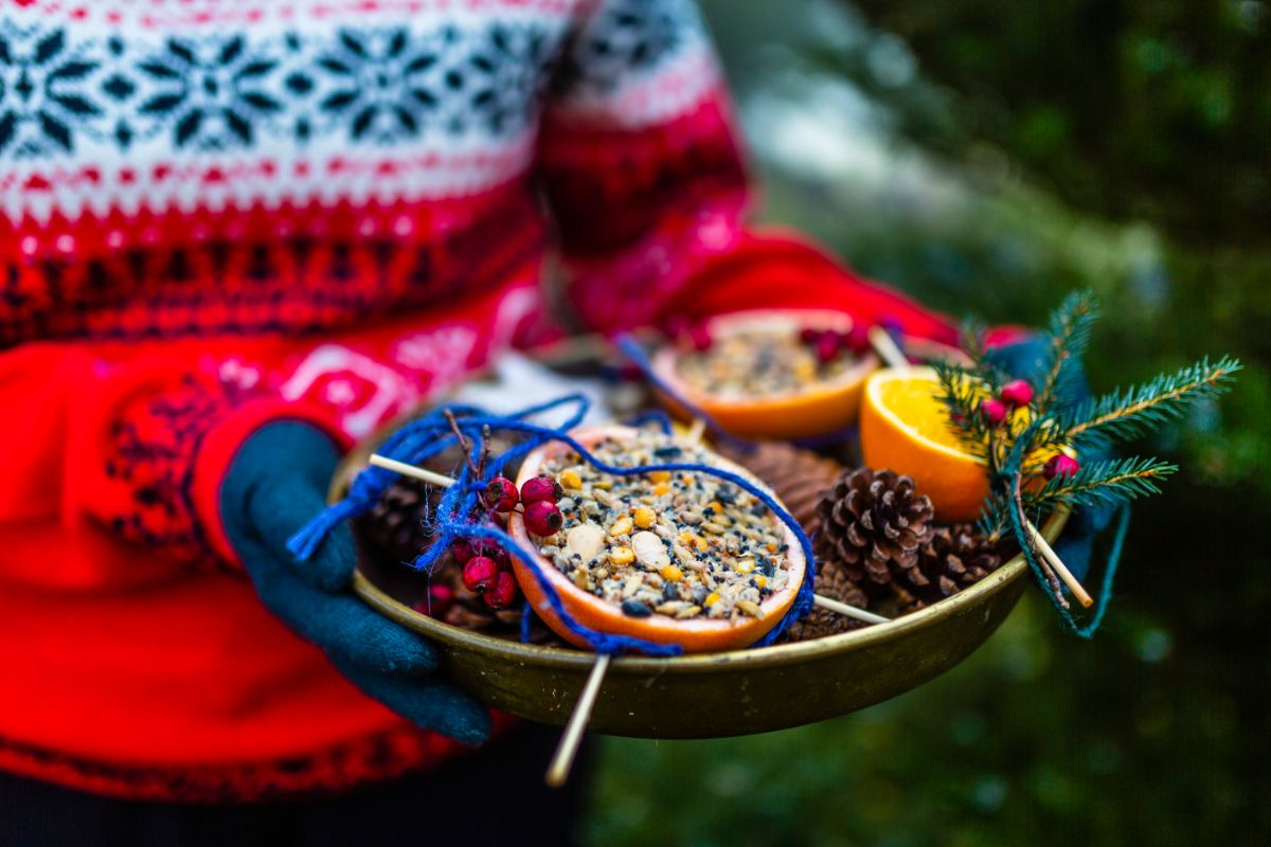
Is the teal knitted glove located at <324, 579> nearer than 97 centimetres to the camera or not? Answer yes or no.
yes
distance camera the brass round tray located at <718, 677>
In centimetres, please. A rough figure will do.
~54 centimetres
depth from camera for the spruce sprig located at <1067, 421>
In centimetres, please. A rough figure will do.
~64 centimetres
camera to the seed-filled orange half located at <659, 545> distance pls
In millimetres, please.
~584 millimetres
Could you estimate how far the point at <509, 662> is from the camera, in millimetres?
~555 millimetres
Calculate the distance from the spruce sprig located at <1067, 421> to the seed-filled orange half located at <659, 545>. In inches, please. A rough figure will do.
~8 inches
